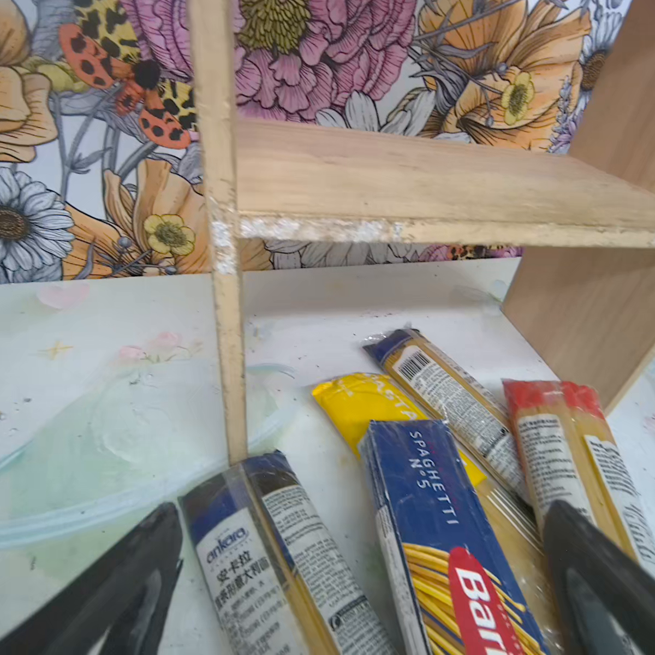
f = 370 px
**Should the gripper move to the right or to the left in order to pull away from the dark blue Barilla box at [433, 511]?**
left

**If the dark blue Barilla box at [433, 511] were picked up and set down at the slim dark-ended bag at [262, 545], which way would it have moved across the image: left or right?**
left

